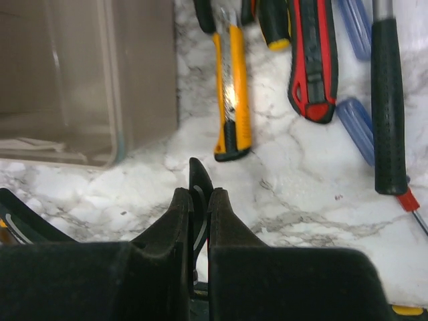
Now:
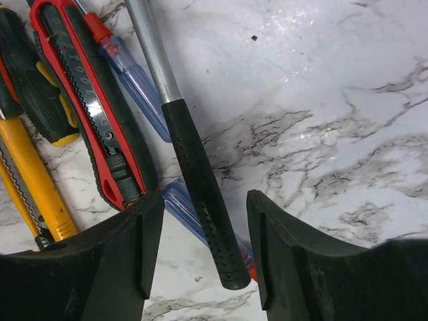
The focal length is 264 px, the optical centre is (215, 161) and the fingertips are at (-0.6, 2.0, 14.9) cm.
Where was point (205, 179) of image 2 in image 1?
[396, 86]
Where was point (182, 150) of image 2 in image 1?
[385, 58]
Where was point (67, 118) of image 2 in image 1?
[288, 27]
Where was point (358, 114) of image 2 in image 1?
out of view
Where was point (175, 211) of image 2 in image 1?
[348, 120]
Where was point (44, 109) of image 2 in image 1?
[277, 15]
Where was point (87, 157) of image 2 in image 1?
[282, 68]
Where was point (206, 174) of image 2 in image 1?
[398, 82]
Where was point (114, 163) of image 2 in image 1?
[311, 68]
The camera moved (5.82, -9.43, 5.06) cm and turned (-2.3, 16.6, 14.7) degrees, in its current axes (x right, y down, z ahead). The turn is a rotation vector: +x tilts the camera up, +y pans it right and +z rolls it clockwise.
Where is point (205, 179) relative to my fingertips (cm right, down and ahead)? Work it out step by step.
Same point in image 1: (396, 86)
Lens distortion: small
Corrected for the turn = (396, 86) rotated by (2.3, -16.6, -14.7) degrees = (280, 55)
Disparity in y = 55 − 179 = -124 px
Pixels from centre = 55 − 161 = -106 px
Depth = (focal length × move down − pixels from centre × move ahead) ÷ disparity = (264 × (-9.43) − (-106) × 5.06) ÷ (-124) = (-2489.52 − (-536.36)) ÷ (-124) = -1953.16 ÷ (-124) = 15.8 cm
Right of the camera = (x − centre x) × depth ÷ focal length = (205 − 215) × 15.8 ÷ 264 = -0.6 cm
Down from the camera = (y − centre y) × depth ÷ focal length = (179 − 161) × 15.8 ÷ 264 = 1.1 cm
Offset = (right, down, depth) − fingertips = (-0.6, 1.1, 15.8) − (-0.6, 2.0, 14.9) = (0.0, -0.9, 0.9) cm
Between the fingers? maybe
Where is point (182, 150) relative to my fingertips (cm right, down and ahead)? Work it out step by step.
Same point in image 1: (385, 58)
Lens distortion: small
Corrected for the turn = (385, 58) rotated by (2.3, -16.6, -14.7) degrees = (266, 31)
Disparity in y = 31 − 150 = -119 px
Pixels from centre = 31 − 161 = -130 px
Depth = (focal length × move down − pixels from centre × move ahead) ÷ disparity = (264 × (-9.43) − (-130) × 5.06) ÷ (-119) = (-2489.52 − (-657.8)) ÷ (-119) = -1831.72 ÷ (-119) = 15.4 cm
Right of the camera = (x − centre x) × depth ÷ focal length = (182 − 215) × 15.4 ÷ 264 = -1.9 cm
Down from the camera = (y − centre y) × depth ÷ focal length = (150 − 161) × 15.4 ÷ 264 = -0.6 cm
Offset = (right, down, depth) − fingertips = (-1.9, -0.6, 15.4) − (-0.6, 2.0, 14.9) = (-1.3, -2.6, 0.5) cm
Between the fingers? no
